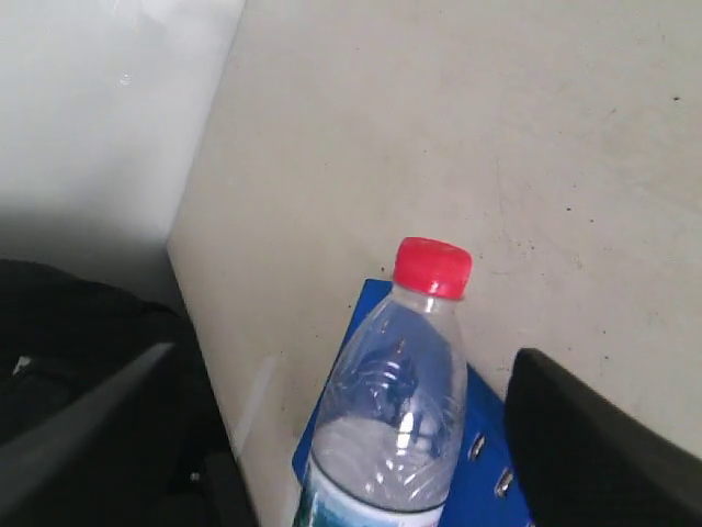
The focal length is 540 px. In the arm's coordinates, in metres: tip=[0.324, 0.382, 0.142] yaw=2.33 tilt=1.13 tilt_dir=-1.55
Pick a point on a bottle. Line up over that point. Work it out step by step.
Bottle: at (388, 430)
Going straight down, the gripper lands at: (681, 399)
Gap right in the image ≈ -0.075 m
Gap up in the image ≈ -0.014 m
Image right, in the arm's axes = (cos(yaw), sin(yaw)) = (cos(2.33), sin(2.33)) = (-0.688, 0.725)
Image up, in the arm's axes = (-sin(yaw), cos(yaw)) = (-0.725, -0.688)
Move = gap right * image right + gap up * image up = -0.075 * (-0.688, 0.725) + (-0.014) * (-0.725, -0.688) = (0.062, -0.045) m
Target = tip + move = (0.324, 0.382) + (0.062, -0.045) = (0.386, 0.337) m
Distance to move = sqrt(0.062^2 + (-0.045)^2) = 0.077 m
Lined up already (within 0.02 m)? 0.077 >= 0.02, so no
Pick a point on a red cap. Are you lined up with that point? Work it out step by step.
Red cap: at (432, 268)
Going straight down, the gripper lands at: (681, 399)
Gap right in the image ≈ -0.057 m
Gap up in the image ≈ 0.050 m
Image right, in the arm's axes = (cos(yaw), sin(yaw)) = (cos(2.33), sin(2.33)) = (-0.688, 0.725)
Image up, in the arm's axes = (-sin(yaw), cos(yaw)) = (-0.725, -0.688)
Move = gap right * image right + gap up * image up = -0.057 * (-0.688, 0.725) + 0.050 * (-0.725, -0.688) = (0.003, -0.076) m
Target = tip + move = (0.324, 0.382) + (0.003, -0.076) = (0.327, 0.306) m
Distance to move = sqrt(0.003^2 + (-0.076)^2) = 0.076 m
Lined up (within 0.02 m)? 0.076 >= 0.02, so no
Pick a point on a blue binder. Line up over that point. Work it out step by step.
Blue binder: at (486, 499)
Going straight down, the gripper lands at: (681, 399)
Gap right in the image ≈ -0.078 m
Gap up in the image ≈ -0.042 m
Image right, in the arm's axes = (cos(yaw), sin(yaw)) = (cos(2.33), sin(2.33)) = (-0.688, 0.725)
Image up, in the arm's axes = (-sin(yaw), cos(yaw)) = (-0.725, -0.688)
Move = gap right * image right + gap up * image up = -0.078 * (-0.688, 0.725) + (-0.042) * (-0.725, -0.688) = (0.084, -0.028) m
Target = tip + move = (0.324, 0.382) + (0.084, -0.028) = (0.408, 0.354) m
Distance to move = sqrt(0.084^2 + (-0.028)^2) = 0.089 m
Lined up already (within 0.02 m)? 0.089 >= 0.02, so no
